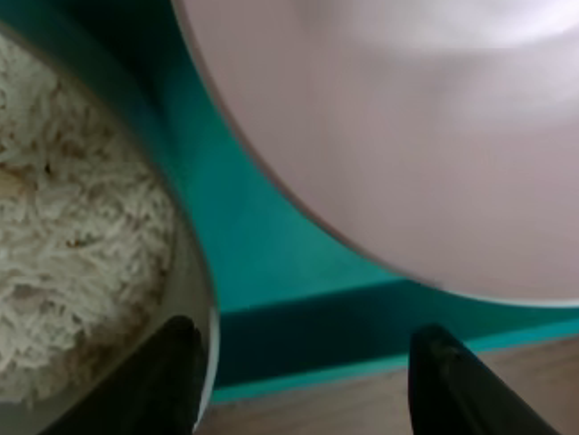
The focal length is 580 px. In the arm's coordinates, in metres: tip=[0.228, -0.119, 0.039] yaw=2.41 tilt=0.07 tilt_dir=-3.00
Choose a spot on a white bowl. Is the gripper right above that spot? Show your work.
White bowl: at (530, 16)
Where the gripper would land: (296, 213)
Gap right in the image ~ 0.046 m
Gap up in the image ~ 0.047 m
Image right, in the arm's axes = (cos(yaw), sin(yaw)) = (cos(2.41), sin(2.41)) = (-0.744, 0.668)
Image up, in the arm's axes = (-sin(yaw), cos(yaw)) = (-0.668, -0.744)
Move = gap right * image right + gap up * image up = 0.046 * (-0.744, 0.668) + 0.047 * (-0.668, -0.744) = (-0.066, -0.004) m
Goal = tip + move = (0.228, -0.119) + (-0.066, -0.004) = (0.162, -0.123) m
Distance to move = sqrt((-0.066)**2 + (-0.004)**2) = 0.066 m
Lined up (within 0.02 m)? 0.066 >= 0.02, so no
